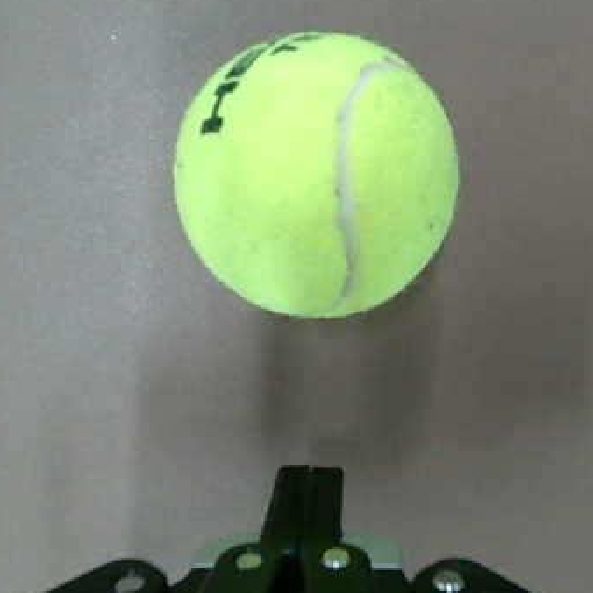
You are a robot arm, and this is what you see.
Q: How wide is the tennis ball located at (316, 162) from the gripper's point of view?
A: 6.3 centimeters
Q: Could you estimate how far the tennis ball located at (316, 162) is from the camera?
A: 13.4 centimeters
